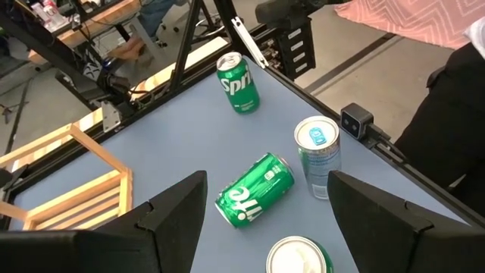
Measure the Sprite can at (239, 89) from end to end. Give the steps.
Actual span ≈ 13.9 cm
Edges: (226, 54), (248, 112)
Span in the image = √((248 - 226)² + (112 - 54)²) = 62 px
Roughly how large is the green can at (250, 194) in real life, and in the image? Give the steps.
Actual span ≈ 12.1 cm
Edges: (223, 217), (286, 165)
Span in the image = √((286 - 223)² + (217 - 165)²) = 82 px
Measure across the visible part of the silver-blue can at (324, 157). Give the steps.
Actual span ≈ 5.0 cm
Edges: (300, 159), (340, 156)
Span in the image = √((340 - 300)² + (159 - 156)²) = 40 px
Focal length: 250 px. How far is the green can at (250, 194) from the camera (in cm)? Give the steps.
Distance from the camera = focal length · actual span / span in the image = 250 · 12.1 / 82 = 36.9 cm
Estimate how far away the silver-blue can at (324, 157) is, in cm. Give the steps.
Distance from the camera = focal length · actual span / span in the image = 250 · 5.0 / 40 = 31.2 cm
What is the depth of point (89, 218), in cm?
50.7
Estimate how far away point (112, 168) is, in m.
0.59
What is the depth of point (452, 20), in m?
1.72
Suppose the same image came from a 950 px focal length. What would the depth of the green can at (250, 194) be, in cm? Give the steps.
Distance from the camera = focal length · actual span / span in the image = 950 · 12.1 / 82 = 140.2 cm
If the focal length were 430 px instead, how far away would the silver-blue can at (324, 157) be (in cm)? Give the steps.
Distance from the camera = focal length · actual span / span in the image = 430 · 5.0 / 40 = 53.8 cm
